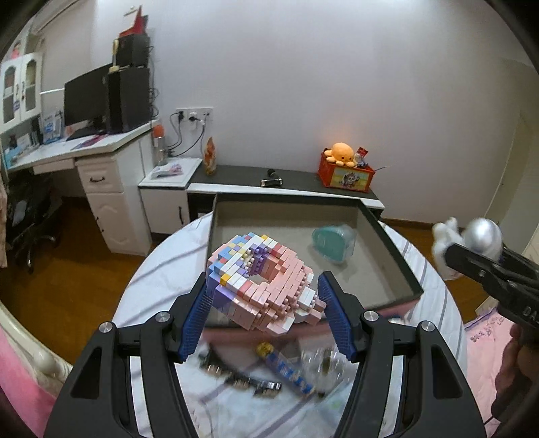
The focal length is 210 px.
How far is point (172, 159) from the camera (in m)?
1.267
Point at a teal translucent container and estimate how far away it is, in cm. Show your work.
Pixel: (333, 243)
Edges: (322, 256), (346, 224)
Span in the image = √((346 − 322)² + (256 − 224)²) = 40 px
Actual span ≈ 6.4 cm
Depth = focal length × actual span ÷ span in the image = 210 × 6.4 ÷ 40 = 33.6 cm
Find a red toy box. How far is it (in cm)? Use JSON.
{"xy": [347, 177], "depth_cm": 119.9}
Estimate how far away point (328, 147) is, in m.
1.304
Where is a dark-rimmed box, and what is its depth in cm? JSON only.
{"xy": [394, 249], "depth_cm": 28.2}
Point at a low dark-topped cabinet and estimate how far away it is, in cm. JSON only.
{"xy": [296, 182], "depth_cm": 124.6}
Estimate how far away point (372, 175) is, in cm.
118.6
